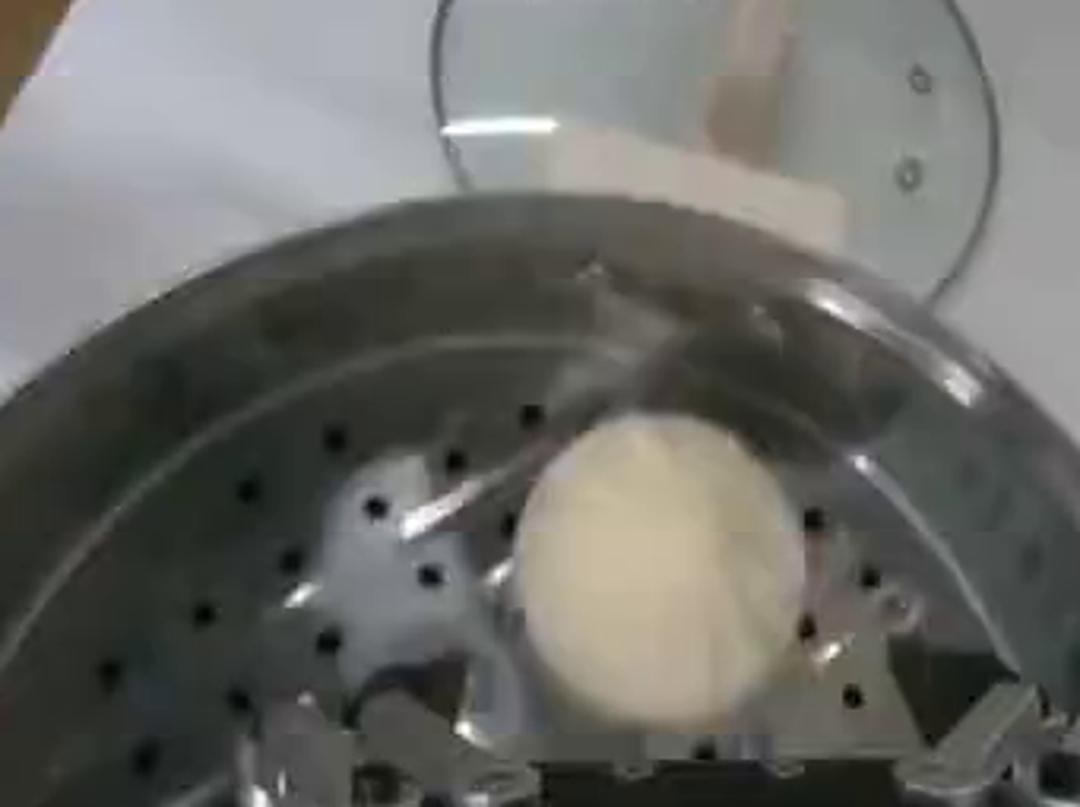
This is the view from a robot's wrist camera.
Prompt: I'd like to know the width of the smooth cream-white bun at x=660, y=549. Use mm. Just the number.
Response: 69

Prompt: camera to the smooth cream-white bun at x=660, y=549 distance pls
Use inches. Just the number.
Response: 9.4

